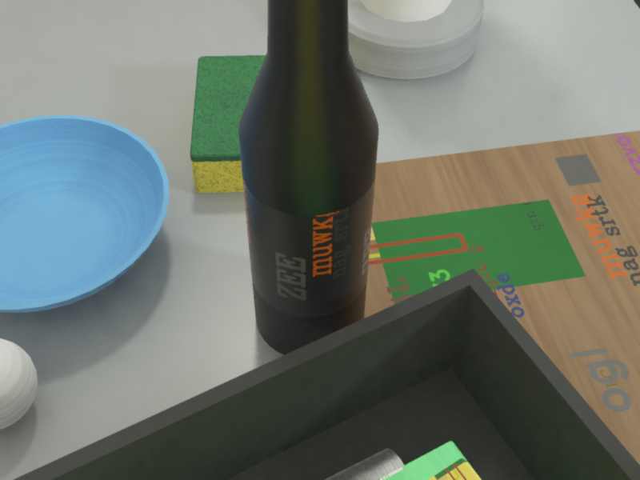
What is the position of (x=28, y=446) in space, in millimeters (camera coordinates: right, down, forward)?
(-144, 102, 415)

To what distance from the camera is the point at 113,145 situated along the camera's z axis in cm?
51.5

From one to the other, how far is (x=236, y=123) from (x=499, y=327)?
0.22m

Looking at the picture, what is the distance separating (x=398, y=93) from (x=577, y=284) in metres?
0.19

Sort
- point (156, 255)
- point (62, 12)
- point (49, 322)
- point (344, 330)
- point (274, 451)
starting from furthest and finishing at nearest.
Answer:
point (62, 12), point (156, 255), point (49, 322), point (274, 451), point (344, 330)

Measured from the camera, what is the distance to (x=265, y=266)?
397 millimetres

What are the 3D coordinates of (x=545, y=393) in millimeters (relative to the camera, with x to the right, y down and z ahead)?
(96, 65, 360)

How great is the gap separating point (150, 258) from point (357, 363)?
16.5 cm

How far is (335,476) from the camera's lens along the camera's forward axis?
37.8 centimetres

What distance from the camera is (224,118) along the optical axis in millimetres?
520

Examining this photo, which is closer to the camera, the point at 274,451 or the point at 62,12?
the point at 274,451

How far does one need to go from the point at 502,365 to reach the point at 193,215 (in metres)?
0.22

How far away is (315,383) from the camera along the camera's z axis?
0.38 metres

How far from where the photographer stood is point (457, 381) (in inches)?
17.12

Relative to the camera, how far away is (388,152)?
55.0cm

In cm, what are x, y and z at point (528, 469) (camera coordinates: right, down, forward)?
(9.9, 10.9, 40.2)

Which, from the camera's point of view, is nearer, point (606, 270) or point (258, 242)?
point (258, 242)

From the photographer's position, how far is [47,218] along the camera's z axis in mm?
506

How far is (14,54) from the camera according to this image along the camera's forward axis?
2.014 ft

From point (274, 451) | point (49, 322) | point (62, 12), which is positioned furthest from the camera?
point (62, 12)

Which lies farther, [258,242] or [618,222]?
[618,222]

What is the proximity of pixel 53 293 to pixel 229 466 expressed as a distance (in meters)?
0.15

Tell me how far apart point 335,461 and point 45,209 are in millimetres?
239
